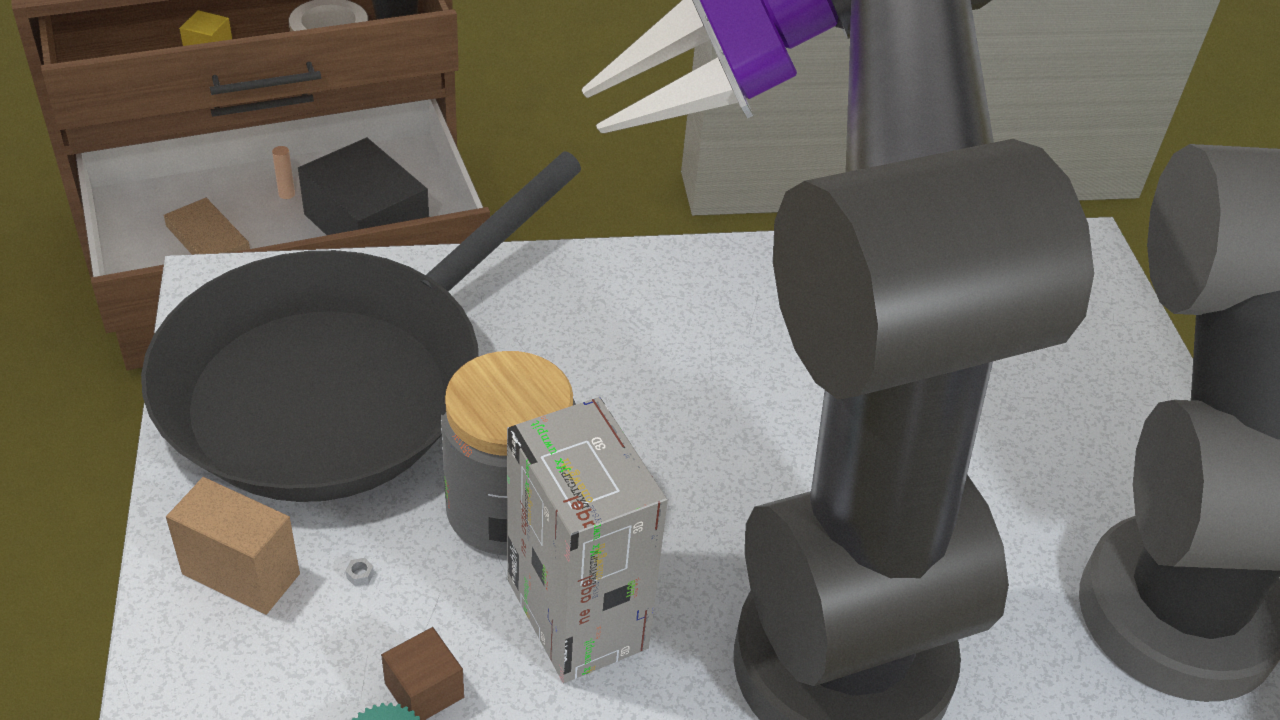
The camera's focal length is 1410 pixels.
**Question:** What's the camera's distance to the pan seen at (321, 362)?
A: 234.9 centimetres B: 22.7 centimetres C: 49.4 centimetres D: 107.7 centimetres
**Answer:** D

**Question:** Camera-to-nut seen at (358, 566) range?
A: 172.9 centimetres B: 94.9 centimetres C: 28.6 centimetres D: 52.1 centimetres
**Answer:** B

**Question:** Are the camera and the spot at pixel (1072, 543) separated by more than 46 centimetres?
A: Yes B: No
**Answer:** A

